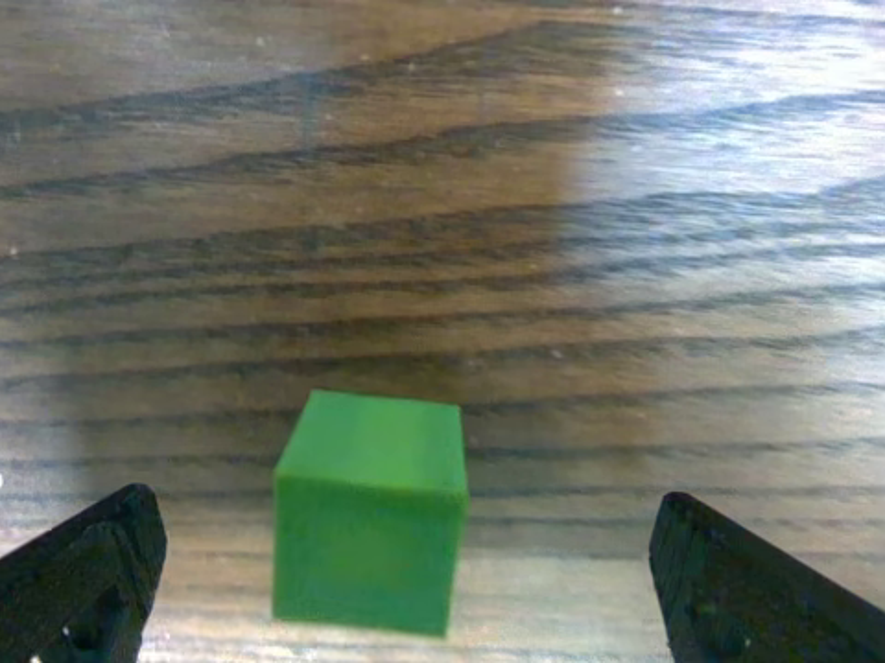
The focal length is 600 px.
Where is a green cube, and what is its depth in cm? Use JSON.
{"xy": [367, 511], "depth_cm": 8.1}
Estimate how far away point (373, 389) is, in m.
0.103
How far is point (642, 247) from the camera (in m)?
0.093
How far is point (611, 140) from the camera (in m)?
0.088
